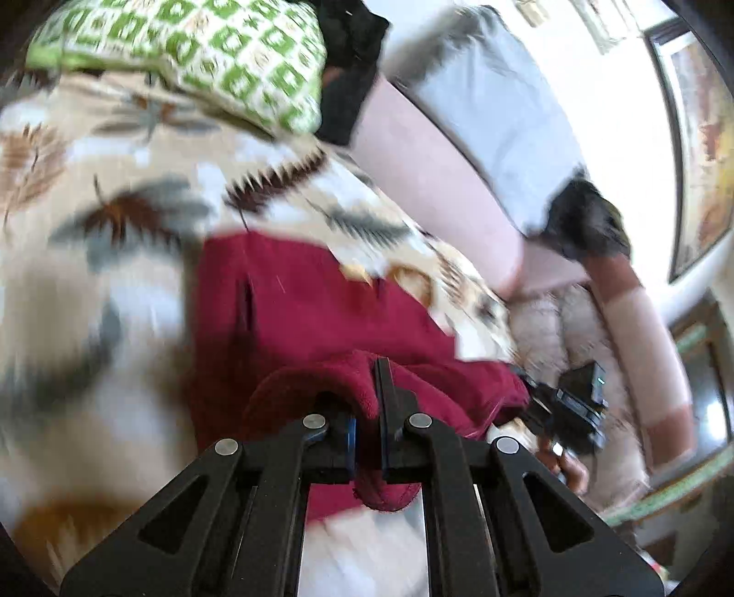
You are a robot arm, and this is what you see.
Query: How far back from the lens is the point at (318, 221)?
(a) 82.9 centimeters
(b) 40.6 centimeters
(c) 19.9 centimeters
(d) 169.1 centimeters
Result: b
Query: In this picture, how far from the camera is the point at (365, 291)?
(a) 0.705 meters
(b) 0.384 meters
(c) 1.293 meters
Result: b
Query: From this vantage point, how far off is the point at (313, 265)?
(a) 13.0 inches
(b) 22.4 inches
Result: a
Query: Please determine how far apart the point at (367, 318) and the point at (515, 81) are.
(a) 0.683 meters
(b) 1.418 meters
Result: a
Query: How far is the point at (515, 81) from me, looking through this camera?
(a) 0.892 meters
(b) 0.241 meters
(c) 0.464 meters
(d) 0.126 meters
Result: c
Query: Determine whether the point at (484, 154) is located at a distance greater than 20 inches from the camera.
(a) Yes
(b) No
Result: a
